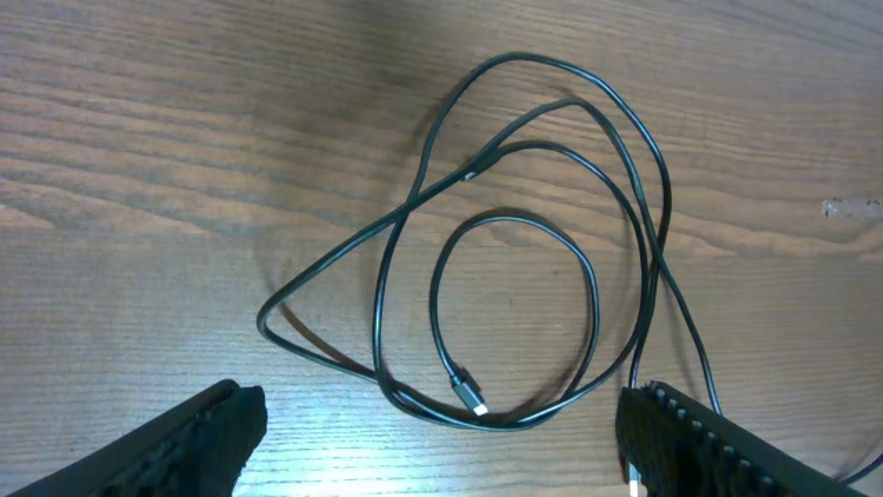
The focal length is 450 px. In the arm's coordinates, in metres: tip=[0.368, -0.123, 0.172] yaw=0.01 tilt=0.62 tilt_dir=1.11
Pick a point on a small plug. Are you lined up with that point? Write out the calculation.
Small plug: at (464, 385)
Going straight down, the gripper lands at: (350, 330)
Offset right in the image ≈ 0.071 m
Offset up in the image ≈ -0.035 m
Image right, in the arm's axes = (cos(yaw), sin(yaw)) = (cos(0.01), sin(0.01)) = (1.000, 0.010)
Image up, in the arm's axes = (-sin(yaw), cos(yaw)) = (-0.010, 1.000)
Move = offset right · image right + offset up · image up = 0.071 · (1.000, 0.010) + (-0.035) · (-0.010, 1.000) = (0.071, -0.034) m
Target = tip + move = (0.368, -0.123) + (0.071, -0.034) = (0.439, -0.157) m
Length of the move = √(0.071² + (-0.034)²) = 0.079 m
Lined up (within 0.02 m)? 0.079 ≥ 0.02, so no
